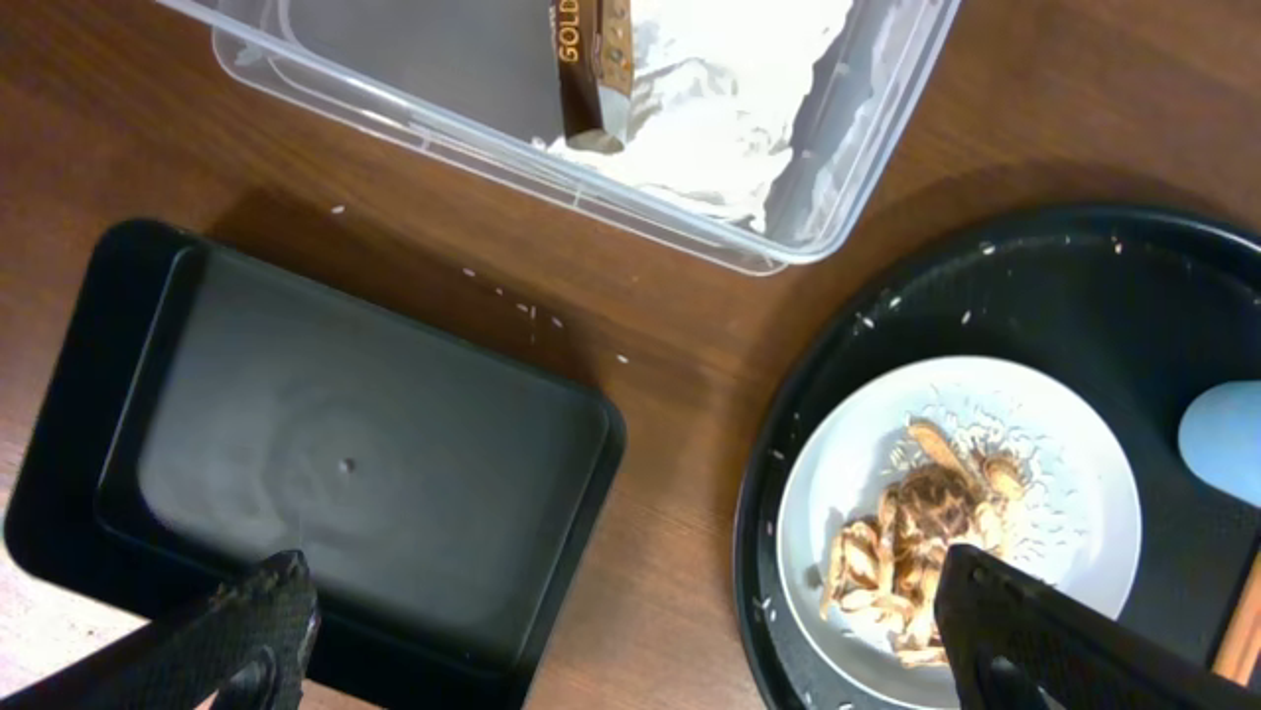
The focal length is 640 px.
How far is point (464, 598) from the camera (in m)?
0.352
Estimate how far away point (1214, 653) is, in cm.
35.0
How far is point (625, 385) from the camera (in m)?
0.348
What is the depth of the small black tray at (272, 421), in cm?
32.1
